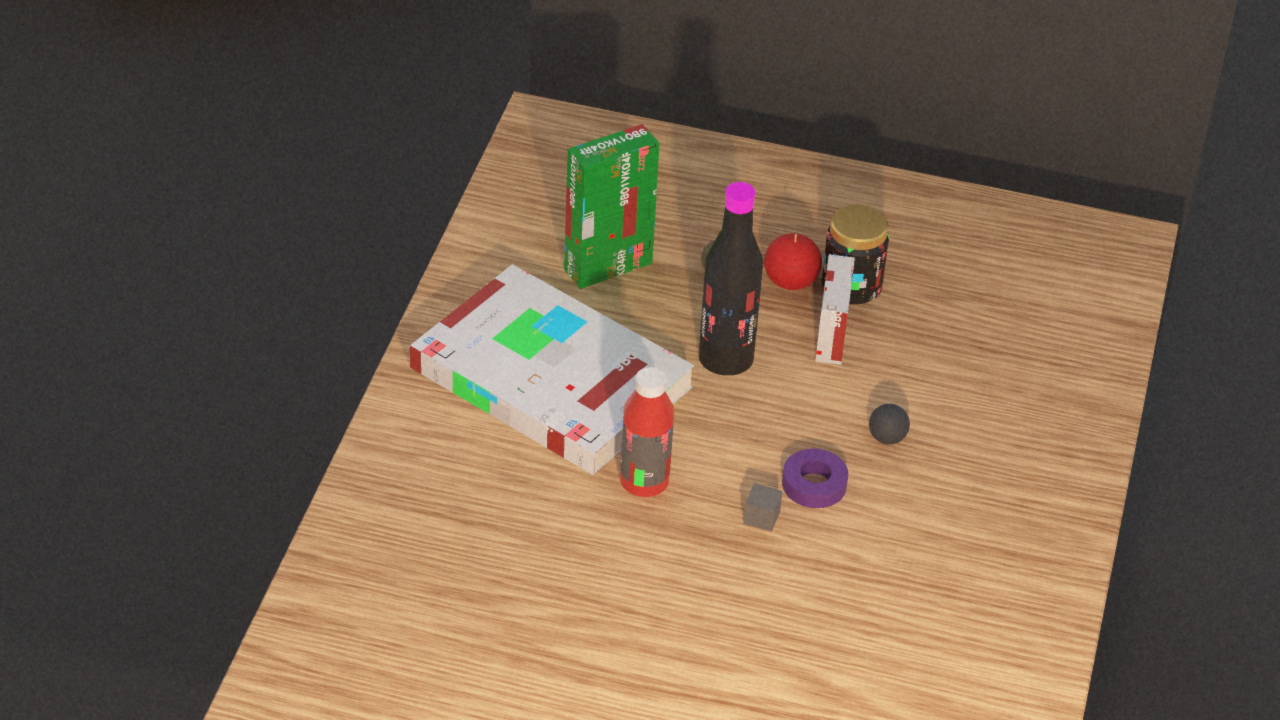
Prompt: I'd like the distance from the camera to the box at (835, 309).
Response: 2.91 m

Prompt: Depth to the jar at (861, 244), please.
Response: 2.96 m

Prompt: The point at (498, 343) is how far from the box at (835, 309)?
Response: 0.36 m

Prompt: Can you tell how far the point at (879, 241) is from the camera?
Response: 2.97 m

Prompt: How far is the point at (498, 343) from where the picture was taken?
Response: 2.91 m

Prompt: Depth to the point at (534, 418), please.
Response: 2.83 m

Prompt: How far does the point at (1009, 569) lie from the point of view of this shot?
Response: 2.75 m

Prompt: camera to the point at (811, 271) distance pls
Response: 3.01 m

